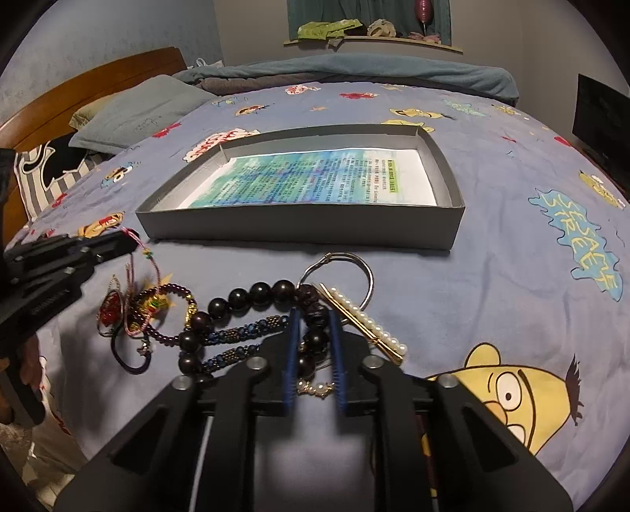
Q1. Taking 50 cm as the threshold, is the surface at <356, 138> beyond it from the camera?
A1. No.

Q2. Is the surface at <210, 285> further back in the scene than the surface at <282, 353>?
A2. Yes.

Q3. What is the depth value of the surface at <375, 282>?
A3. Roughly 14.1 cm.

